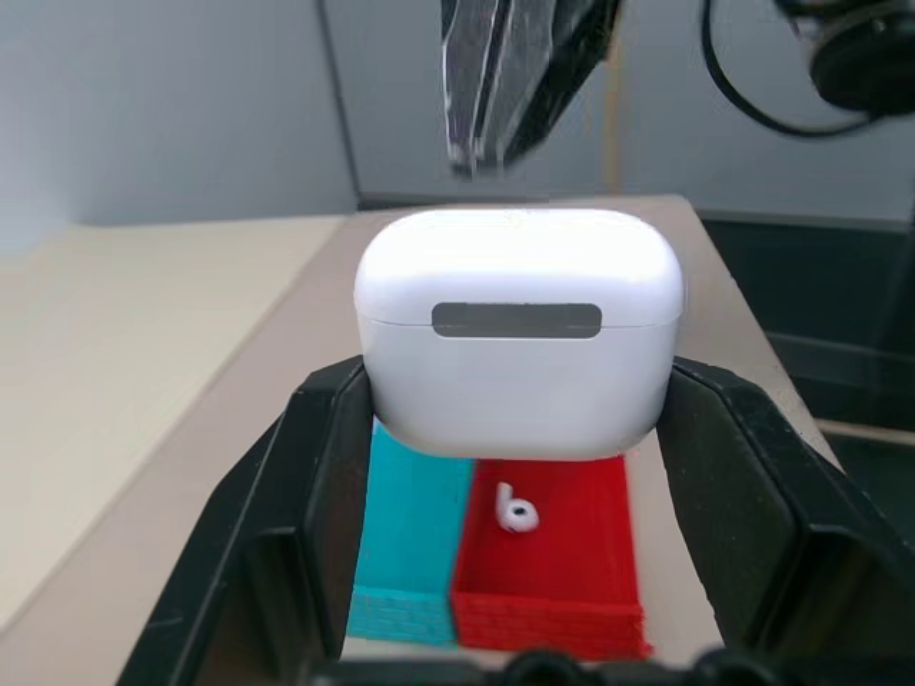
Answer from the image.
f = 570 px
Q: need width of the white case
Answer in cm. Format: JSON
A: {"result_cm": 4.7}
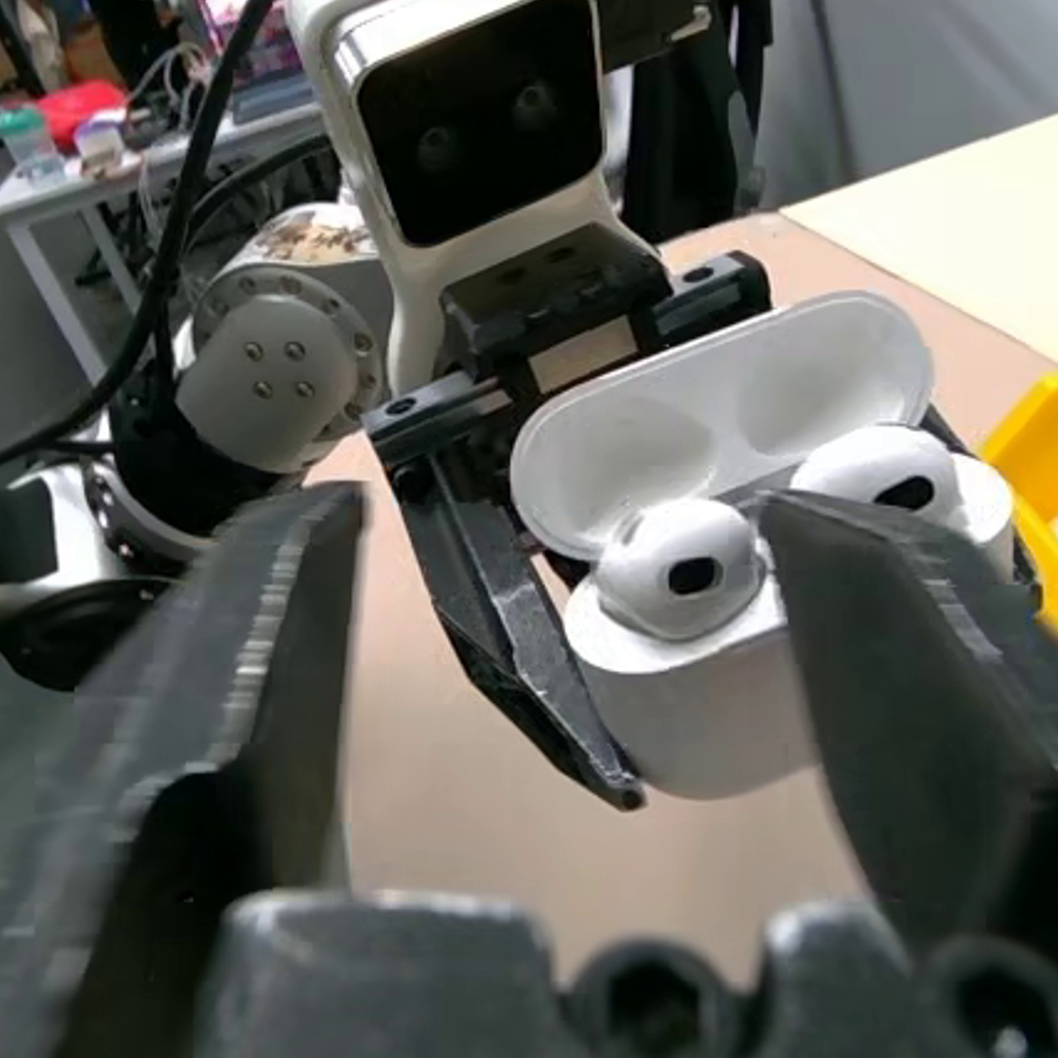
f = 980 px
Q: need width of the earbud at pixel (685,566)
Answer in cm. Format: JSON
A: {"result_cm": 2.0}
